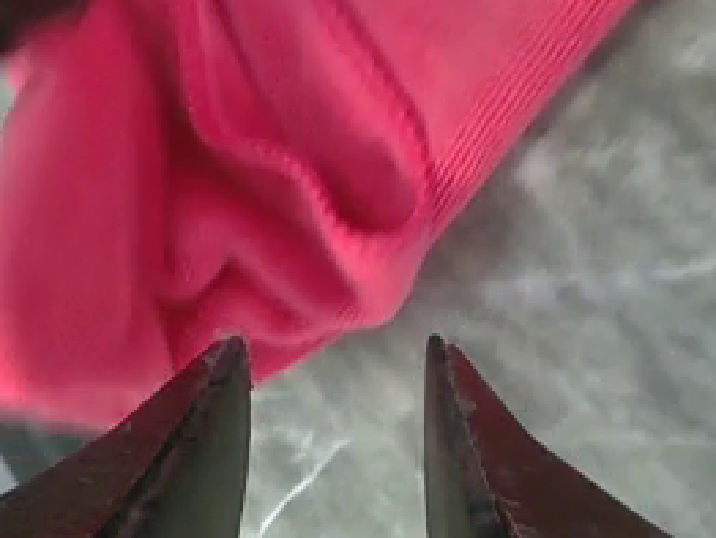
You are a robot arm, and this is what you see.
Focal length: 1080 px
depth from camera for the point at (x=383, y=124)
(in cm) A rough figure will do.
21cm.

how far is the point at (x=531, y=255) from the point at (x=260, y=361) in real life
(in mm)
66mm.

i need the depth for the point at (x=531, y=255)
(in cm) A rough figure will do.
21cm.

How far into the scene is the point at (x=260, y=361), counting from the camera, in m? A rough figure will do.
0.24m.

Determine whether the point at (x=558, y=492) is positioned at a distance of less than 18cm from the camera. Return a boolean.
True

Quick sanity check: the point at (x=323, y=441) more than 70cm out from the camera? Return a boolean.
False

